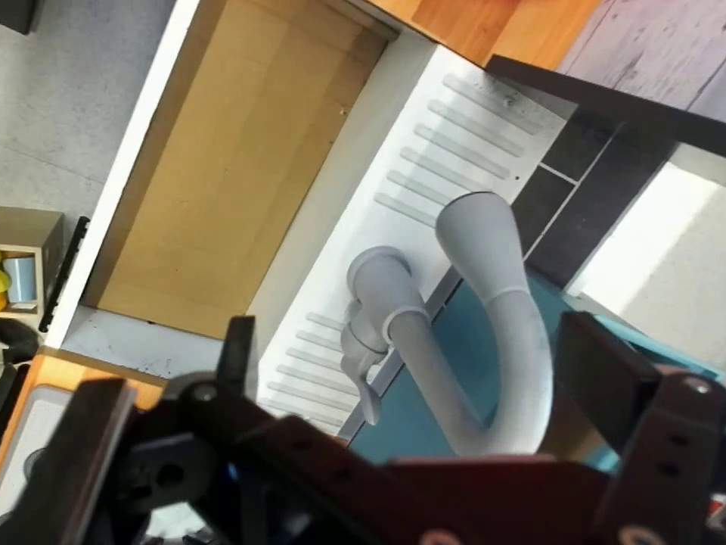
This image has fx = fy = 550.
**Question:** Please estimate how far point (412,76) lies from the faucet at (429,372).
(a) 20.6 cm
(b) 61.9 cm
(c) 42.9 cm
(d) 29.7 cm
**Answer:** a

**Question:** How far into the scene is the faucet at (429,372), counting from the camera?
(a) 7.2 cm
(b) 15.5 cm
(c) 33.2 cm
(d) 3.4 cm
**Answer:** c

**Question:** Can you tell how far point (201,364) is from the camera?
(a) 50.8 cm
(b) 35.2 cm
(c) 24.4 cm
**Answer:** a

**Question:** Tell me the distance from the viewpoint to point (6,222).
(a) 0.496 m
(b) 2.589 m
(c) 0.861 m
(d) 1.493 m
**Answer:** c

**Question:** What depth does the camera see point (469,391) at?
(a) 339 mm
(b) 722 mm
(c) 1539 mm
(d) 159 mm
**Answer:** a

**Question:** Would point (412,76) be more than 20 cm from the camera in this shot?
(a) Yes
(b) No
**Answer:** a

